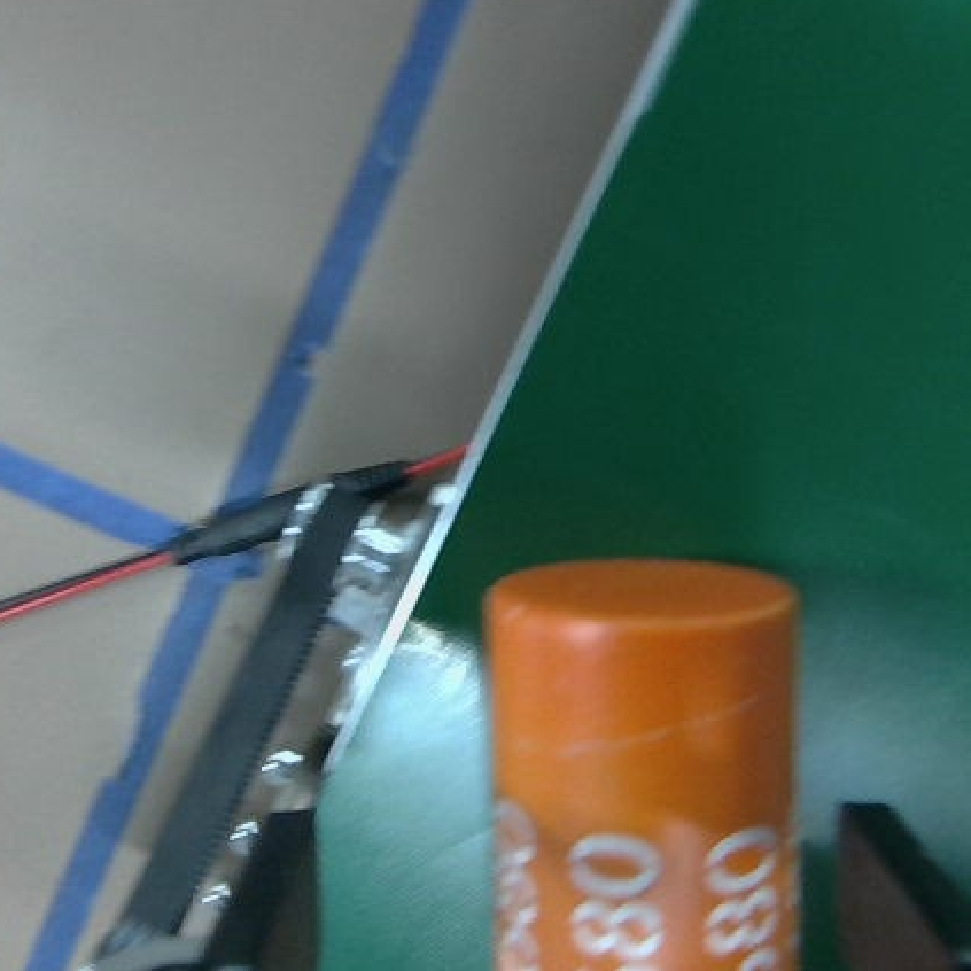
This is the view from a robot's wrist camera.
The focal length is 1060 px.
Hand cam up/down from the gripper's centerline for the orange cylinder at x=643, y=671 - Up
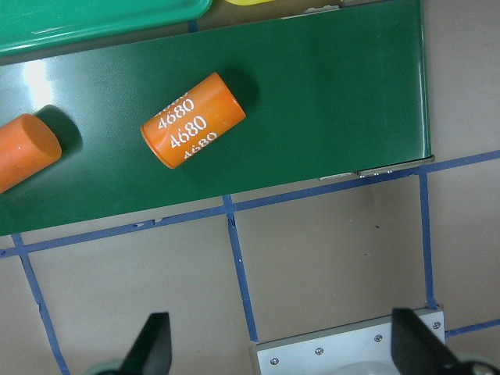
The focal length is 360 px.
Hand cam up/down from the gripper's centerline for the orange cylinder at x=207, y=111 - Up
